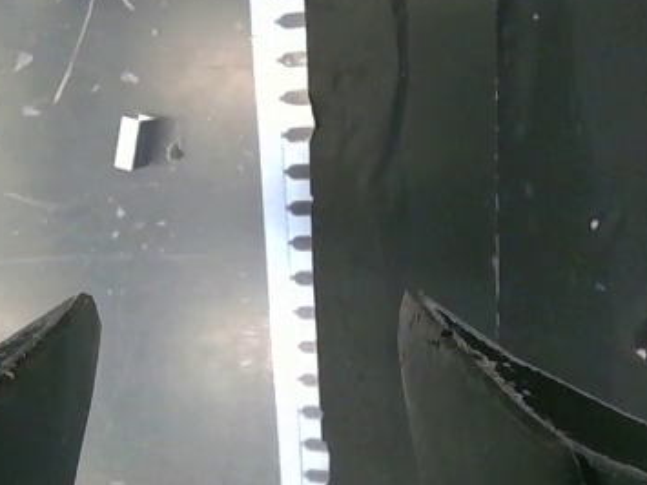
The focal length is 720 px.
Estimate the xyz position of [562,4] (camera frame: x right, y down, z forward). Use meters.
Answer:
(0.063, -0.064, 0.193)

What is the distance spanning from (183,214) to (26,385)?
0.125 m

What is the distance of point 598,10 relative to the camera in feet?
0.631

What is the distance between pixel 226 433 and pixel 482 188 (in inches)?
4.44

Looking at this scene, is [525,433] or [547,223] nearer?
[525,433]

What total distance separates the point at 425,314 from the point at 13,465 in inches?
2.91

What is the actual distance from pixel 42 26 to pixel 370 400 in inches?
6.04

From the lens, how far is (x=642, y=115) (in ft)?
0.648

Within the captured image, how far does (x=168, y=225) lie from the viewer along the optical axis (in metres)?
0.220

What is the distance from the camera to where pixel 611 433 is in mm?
84

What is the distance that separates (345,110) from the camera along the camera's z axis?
0.205 m

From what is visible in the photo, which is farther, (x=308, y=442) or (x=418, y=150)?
(x=308, y=442)

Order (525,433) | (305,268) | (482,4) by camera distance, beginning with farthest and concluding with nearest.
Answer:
(305,268) → (482,4) → (525,433)

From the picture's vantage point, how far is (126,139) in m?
0.204

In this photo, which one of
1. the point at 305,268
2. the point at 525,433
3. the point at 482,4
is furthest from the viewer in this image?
the point at 305,268

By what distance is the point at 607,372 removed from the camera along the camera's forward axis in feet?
0.704

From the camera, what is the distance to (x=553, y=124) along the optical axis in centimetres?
20.0

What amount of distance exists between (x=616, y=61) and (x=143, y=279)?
15.2 cm

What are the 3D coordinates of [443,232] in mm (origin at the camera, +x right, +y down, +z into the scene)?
(34, -3, 210)

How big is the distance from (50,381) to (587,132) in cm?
15.5

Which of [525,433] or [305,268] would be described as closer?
[525,433]

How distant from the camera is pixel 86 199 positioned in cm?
22.1

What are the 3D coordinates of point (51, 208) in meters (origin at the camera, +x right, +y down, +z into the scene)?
(-0.087, -0.011, 0.224)
